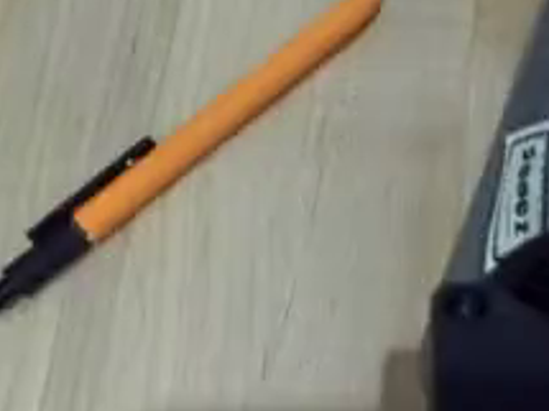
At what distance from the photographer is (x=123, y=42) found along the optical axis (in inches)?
11.61

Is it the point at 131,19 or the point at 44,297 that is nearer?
the point at 44,297

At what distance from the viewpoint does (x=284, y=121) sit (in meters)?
0.282

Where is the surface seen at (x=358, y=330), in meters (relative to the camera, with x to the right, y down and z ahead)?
(0.024, 0.035, 0.260)

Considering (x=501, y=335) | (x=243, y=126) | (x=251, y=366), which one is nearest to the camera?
(x=501, y=335)

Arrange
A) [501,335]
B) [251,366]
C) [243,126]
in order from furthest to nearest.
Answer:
1. [243,126]
2. [251,366]
3. [501,335]

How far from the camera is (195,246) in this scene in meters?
0.272

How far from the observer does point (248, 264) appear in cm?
26.9

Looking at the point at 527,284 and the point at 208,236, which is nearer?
the point at 527,284

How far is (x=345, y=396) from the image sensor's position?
255mm

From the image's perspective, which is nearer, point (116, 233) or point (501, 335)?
point (501, 335)

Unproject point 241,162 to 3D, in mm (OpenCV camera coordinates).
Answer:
(-9, -13, 279)

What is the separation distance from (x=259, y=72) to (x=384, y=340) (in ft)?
0.284

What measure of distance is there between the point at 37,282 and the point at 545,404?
0.576 ft

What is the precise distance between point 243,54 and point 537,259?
0.502ft

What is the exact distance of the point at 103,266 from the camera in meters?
0.273

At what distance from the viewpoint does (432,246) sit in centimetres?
26.5

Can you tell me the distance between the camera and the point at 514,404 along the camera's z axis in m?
0.127

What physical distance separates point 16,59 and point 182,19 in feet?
0.167

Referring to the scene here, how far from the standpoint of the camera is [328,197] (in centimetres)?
27.3

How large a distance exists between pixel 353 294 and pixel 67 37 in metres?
0.119

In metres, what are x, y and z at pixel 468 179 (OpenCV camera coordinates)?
(0.057, -0.008, 0.270)

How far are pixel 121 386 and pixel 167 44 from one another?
0.104 meters
